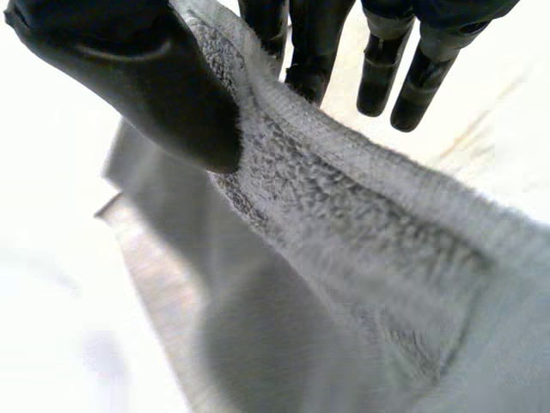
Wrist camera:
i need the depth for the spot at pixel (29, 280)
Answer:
21in
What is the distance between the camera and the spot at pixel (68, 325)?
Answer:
21in
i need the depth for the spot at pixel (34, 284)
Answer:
21in
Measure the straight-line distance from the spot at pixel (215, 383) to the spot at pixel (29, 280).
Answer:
14in
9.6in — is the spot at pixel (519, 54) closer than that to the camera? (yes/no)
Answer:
no
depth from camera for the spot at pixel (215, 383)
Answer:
23in
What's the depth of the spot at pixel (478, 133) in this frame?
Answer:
23in
